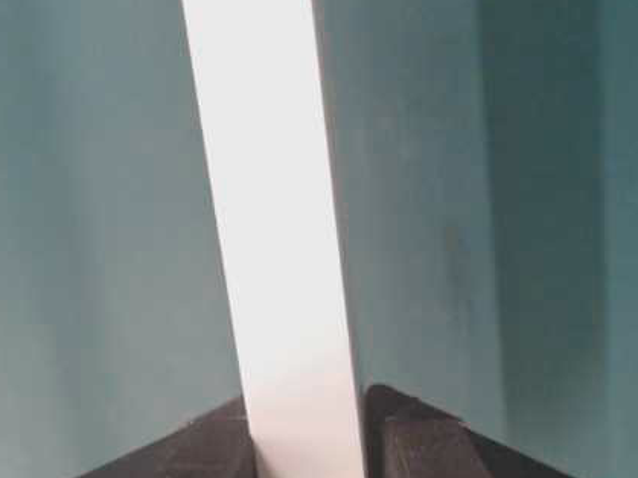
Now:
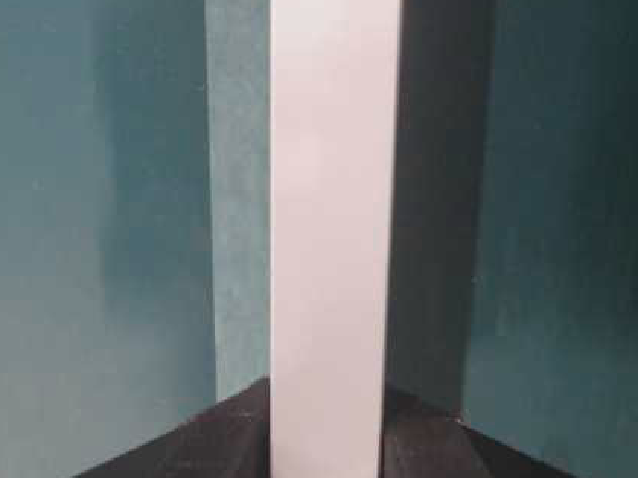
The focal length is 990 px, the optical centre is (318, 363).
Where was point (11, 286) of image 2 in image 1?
[120, 175]
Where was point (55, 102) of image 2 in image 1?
[134, 66]
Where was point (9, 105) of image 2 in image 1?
[110, 71]
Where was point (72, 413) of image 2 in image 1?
[162, 249]
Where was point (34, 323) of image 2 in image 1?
[135, 196]
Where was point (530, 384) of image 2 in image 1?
[421, 194]
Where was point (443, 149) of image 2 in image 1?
[345, 61]
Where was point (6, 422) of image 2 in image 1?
[126, 259]
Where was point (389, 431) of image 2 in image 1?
on the gripper
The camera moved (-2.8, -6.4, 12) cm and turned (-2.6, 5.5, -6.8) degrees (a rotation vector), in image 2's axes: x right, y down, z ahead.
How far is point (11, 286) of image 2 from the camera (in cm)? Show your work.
Match in image 1: (120, 175)
Lens distortion: small
With the camera's turn undone = (120, 175) rotated by (2.6, -5.5, 6.8) degrees = (44, 94)
Shift in y = 94 − 286 = -192 px
Pixels from centre = 94 − 363 = -269 px
Depth = (focal length × move down − pixels from centre × move ahead) ÷ shift = (990 × (-6.4) − (-269) × 12) ÷ (-192) = (-6336 − (-3228)) ÷ (-192) = -3108 ÷ (-192) = 16.2 cm
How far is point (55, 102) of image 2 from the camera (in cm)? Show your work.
Match in image 1: (134, 66)
Lens distortion: small
With the camera's turn undone = (134, 66) rotated by (2.6, -5.5, 6.8) degrees = (71, -17)
Shift in y = -17 − 102 = -119 px
Pixels from centre = -17 − 363 = -380 px
Depth = (focal length × move down − pixels from centre × move ahead) ÷ shift = (990 × (-6.4) − (-380) × 12) ÷ (-119) = (-6336 − (-4560)) ÷ (-119) = -1776 ÷ (-119) = 14.9 cm
